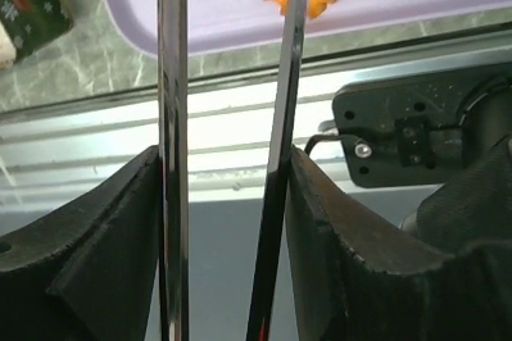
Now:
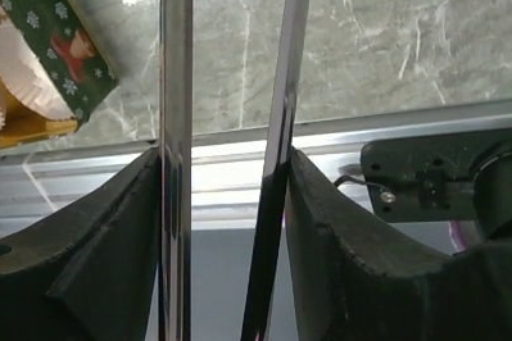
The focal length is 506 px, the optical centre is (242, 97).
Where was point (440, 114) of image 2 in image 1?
[422, 49]
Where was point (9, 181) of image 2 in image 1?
out of view
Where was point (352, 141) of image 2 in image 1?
[326, 91]
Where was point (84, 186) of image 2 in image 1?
[44, 154]
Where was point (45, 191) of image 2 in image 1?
[3, 161]
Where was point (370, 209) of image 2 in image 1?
[346, 172]
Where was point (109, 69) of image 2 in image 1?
[62, 7]
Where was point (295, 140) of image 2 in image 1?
[262, 88]
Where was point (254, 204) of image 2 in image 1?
[220, 171]
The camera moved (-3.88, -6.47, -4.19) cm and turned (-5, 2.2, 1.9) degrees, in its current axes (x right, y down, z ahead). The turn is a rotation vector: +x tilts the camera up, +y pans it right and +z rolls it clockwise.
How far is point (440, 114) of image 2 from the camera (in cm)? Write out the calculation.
Match in image 1: (422, 49)
Lens distortion: small
Without the rotation = (422, 49) rotated by (5, -2.2, -1.9) degrees = (400, -1)
Parallax in y = -1 - 114 = -115 px
Pixels from centre = -1 - 97 = -98 px
Depth = (focal length * move down - pixels from centre * move ahead) / parallax = (506 * (-6.47) - (-98) * (-4.19)) / (-115) = (-3273.82 - 410.62) / (-115) = -3684.44 / (-115) = 32.0 cm
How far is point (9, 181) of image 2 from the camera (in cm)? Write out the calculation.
Match in image 1: out of view, so can't triangulate
Estimated depth: about 48.4 cm
